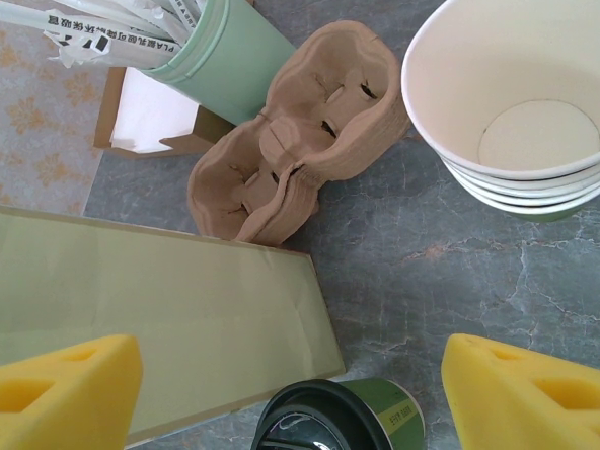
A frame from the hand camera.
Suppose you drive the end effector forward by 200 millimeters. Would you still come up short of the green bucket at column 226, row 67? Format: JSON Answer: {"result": true}
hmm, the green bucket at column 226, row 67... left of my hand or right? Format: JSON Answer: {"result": "left"}
